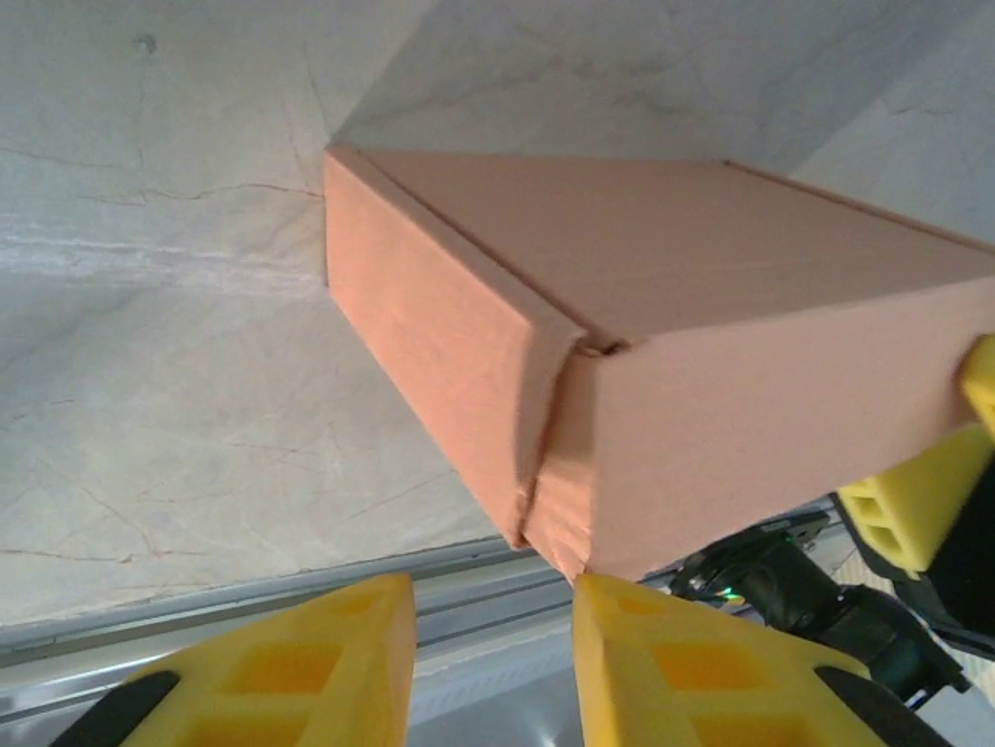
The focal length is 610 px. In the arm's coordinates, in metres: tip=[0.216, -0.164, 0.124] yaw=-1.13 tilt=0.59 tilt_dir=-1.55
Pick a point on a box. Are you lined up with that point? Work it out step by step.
Box: pixel (650, 357)
Going straight down, the gripper lands at: (281, 290)
Gap right in the image ≈ 0.027 m
Gap up in the image ≈ 0.035 m, ignoring height (the point only appears below the landing spot because of the viewpoint)
Image right, in the arm's axes = (cos(yaw), sin(yaw)) = (cos(-1.13), sin(-1.13)) = (0.427, -0.904)
Image up, in the arm's axes = (-sin(yaw), cos(yaw)) = (0.904, 0.427)
Move = gap right * image right + gap up * image up = 0.027 * (0.427, -0.904) + 0.035 * (0.904, 0.427) = (0.043, -0.009) m
Target = tip + move = (0.216, -0.164) + (0.043, -0.009) = (0.259, -0.173) m
Length of the move = sqrt(0.043^2 + (-0.009)^2) = 0.044 m
Lined up (within 0.02 m)? 0.044 >= 0.02, so no
